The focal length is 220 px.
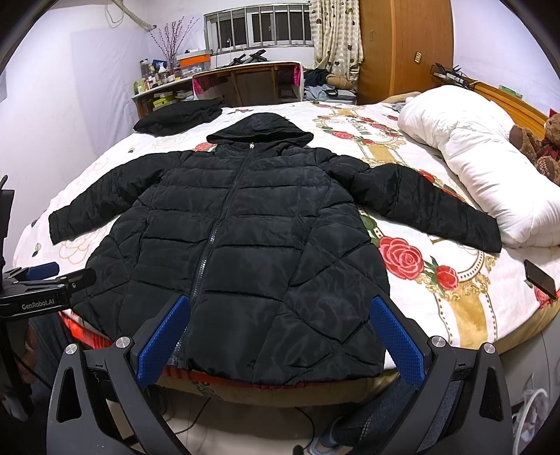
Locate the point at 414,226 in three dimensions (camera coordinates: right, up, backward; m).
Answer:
(0.271, 0.016, -0.366)

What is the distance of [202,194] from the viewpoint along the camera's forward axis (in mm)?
408

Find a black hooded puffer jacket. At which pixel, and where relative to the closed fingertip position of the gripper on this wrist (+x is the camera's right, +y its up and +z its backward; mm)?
(245, 228), offset (-53, 47, -207)

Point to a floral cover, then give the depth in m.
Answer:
(438, 280), 0.277 m

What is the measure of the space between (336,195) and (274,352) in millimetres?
289

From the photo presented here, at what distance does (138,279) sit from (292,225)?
0.254 meters

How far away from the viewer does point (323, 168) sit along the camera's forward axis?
1.430 feet

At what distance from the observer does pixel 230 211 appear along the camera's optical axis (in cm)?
37.3

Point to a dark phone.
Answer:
(541,284)

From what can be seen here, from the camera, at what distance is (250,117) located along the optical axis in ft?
2.218

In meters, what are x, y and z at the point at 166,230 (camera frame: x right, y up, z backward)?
(-0.194, 0.008, -0.339)

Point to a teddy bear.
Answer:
[539, 144]

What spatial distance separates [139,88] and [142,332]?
7.553ft

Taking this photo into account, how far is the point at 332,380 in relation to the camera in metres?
0.172

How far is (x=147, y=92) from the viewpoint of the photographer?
1392 millimetres

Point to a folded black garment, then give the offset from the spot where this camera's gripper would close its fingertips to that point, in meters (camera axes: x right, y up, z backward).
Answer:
(179, 117), offset (-0.475, 0.594, -0.706)

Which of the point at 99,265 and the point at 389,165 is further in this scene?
the point at 389,165

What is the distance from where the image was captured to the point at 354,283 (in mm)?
249

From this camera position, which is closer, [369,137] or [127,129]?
[369,137]

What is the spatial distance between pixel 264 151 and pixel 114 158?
26.40 inches

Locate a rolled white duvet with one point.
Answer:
[473, 158]

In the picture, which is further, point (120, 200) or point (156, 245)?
point (120, 200)

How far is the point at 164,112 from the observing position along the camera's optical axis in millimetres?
846
